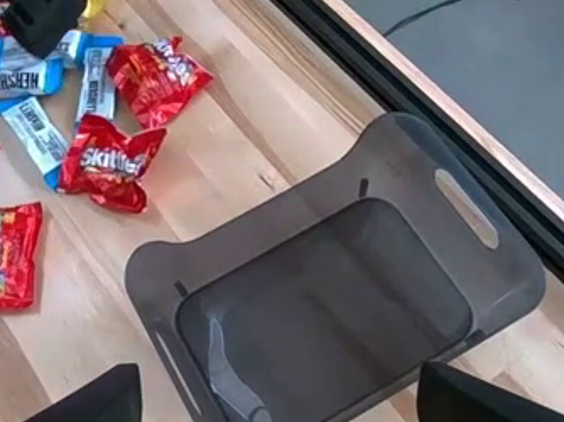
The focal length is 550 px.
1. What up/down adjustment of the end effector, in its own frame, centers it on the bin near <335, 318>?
You'd move 9 centimetres down.
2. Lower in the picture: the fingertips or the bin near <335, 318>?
In the picture, the fingertips appear lower than the bin near <335, 318>.
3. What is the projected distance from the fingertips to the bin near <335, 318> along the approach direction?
24 centimetres ahead.
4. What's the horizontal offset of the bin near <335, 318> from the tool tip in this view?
Something like 6 centimetres right.
